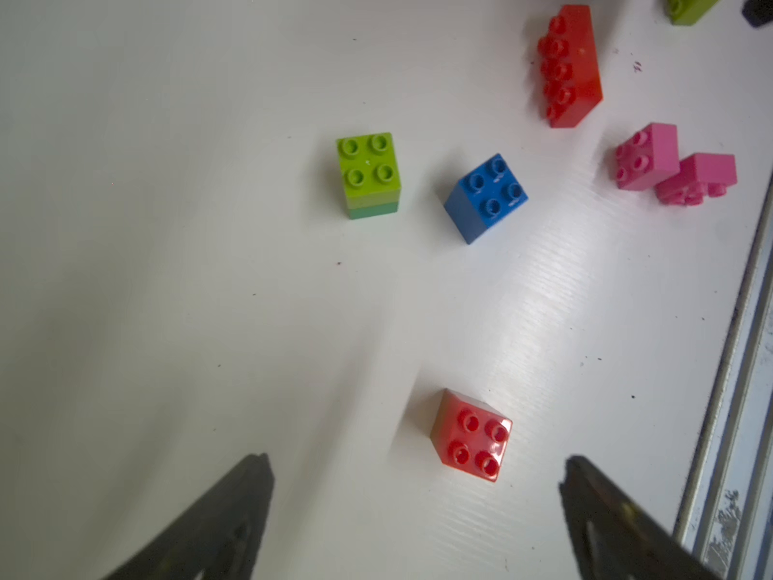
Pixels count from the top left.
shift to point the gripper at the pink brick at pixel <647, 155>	Right 157 millimeters, then up 64 millimeters.
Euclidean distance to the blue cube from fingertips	143 millimeters.
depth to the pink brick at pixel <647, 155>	218 millimeters.
